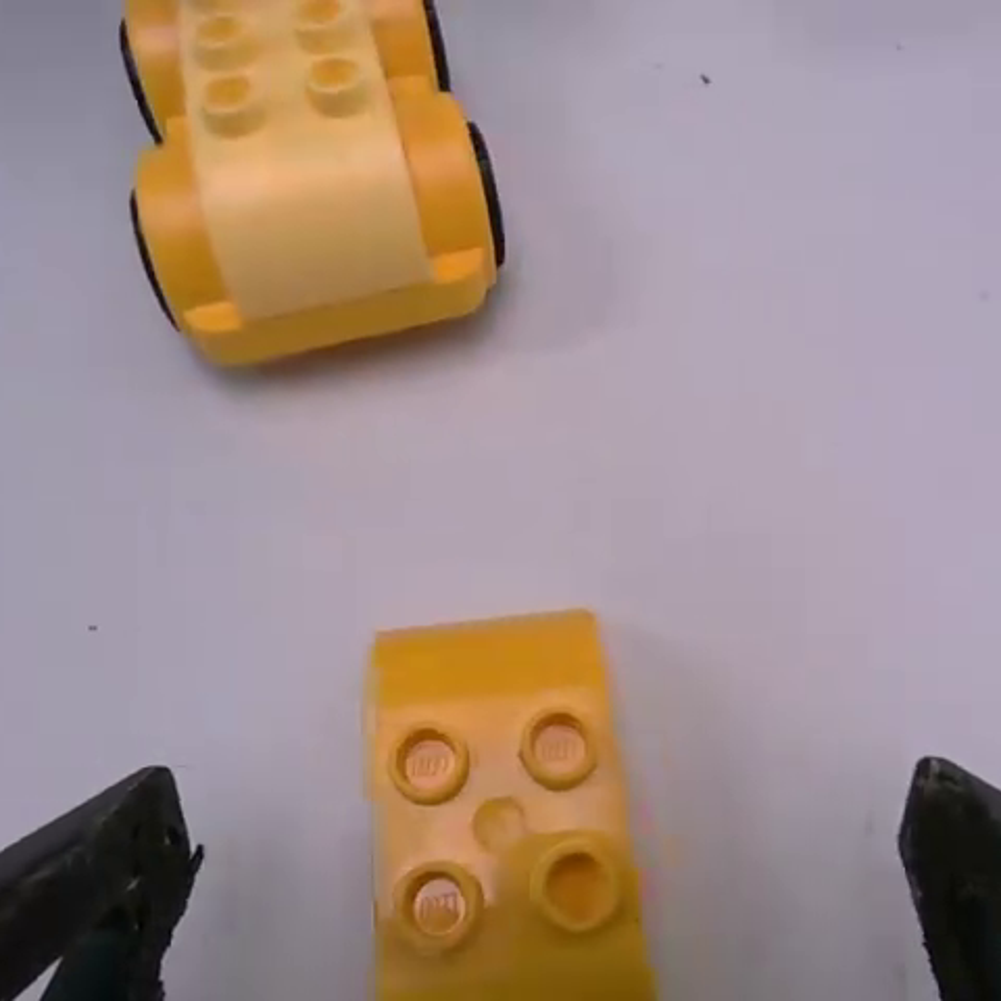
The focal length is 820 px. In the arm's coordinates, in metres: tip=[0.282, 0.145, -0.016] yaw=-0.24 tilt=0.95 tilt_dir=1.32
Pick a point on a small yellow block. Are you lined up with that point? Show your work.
Small yellow block: at (503, 806)
Going straight down, the gripper lands at: (546, 810)
Error right in the image ≈ -0.004 m
Error up in the image ≈ 0.000 m
Image right, in the arm's axes = (cos(yaw), sin(yaw)) = (cos(-0.24), sin(-0.24)) = (0.971, -0.238)
Image up, in the arm's axes = (-sin(yaw), cos(yaw)) = (0.238, 0.971)
Move = error right × image right + error up × image up = -0.004 × (0.971, -0.238) + 0.000 × (0.238, 0.971) = (-0.004, 0.001) m
Goal = tip + move = (0.282, 0.145) + (-0.004, 0.001) = (0.278, 0.146) m
Length of the move = √((-0.004)² + 0.001²) = 0.004 m
Lined up (within 0.02 m)? 0.004 < 0.02, so yes
